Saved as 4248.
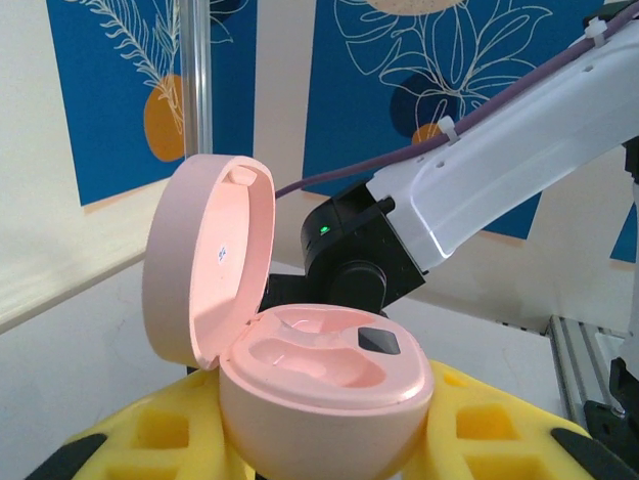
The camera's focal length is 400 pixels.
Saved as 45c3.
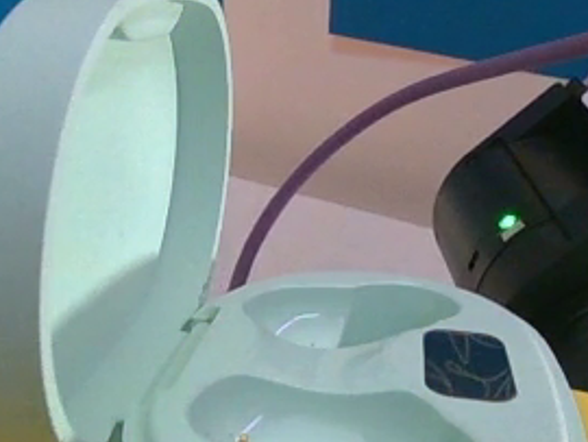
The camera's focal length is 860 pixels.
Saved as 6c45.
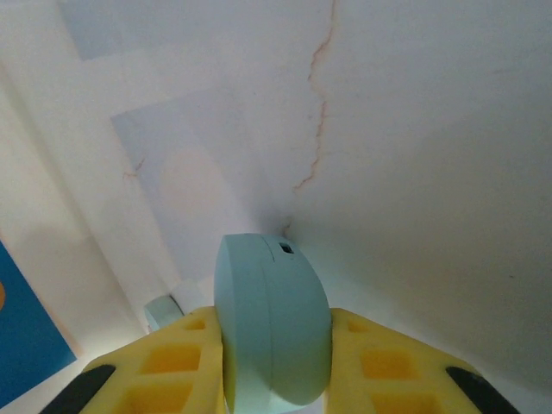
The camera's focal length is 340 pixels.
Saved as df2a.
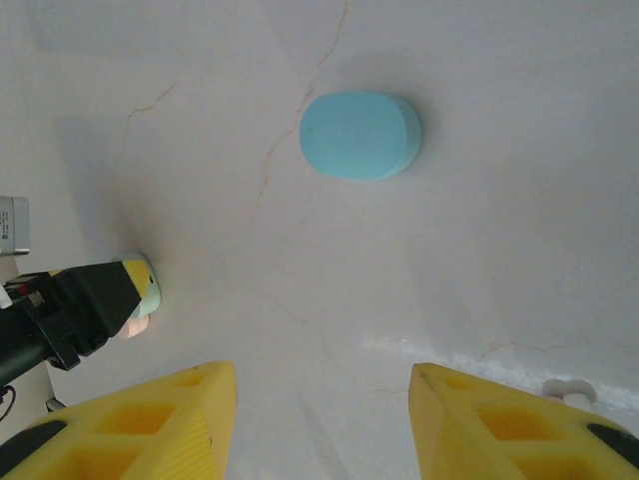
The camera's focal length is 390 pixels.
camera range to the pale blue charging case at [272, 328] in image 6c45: 0.073 m
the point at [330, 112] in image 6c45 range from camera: 0.078 m
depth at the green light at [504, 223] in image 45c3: 0.229 m
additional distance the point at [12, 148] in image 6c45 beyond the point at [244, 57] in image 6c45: 0.486 m
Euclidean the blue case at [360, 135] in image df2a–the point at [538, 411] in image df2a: 0.137 m
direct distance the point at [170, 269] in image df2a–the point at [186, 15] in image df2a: 0.201 m
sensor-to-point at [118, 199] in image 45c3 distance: 0.092 m
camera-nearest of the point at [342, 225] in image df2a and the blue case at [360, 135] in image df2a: The blue case at [360, 135] in image df2a
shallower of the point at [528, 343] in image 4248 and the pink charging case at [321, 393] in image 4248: The pink charging case at [321, 393] in image 4248
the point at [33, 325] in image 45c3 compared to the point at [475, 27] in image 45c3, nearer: The point at [33, 325] in image 45c3
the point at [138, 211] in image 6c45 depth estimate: 0.269 m
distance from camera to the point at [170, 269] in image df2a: 0.347 m
